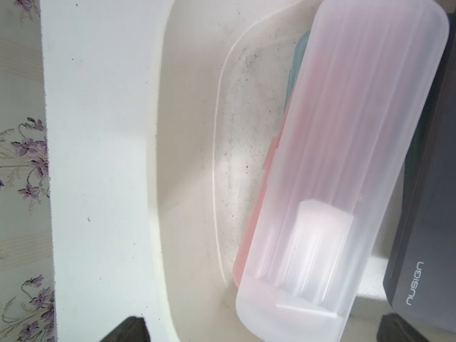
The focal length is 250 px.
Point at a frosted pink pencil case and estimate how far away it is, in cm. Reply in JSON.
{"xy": [334, 160], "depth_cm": 15.3}
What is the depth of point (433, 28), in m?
0.133
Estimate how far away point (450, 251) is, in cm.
14.6
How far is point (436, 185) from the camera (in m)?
0.147
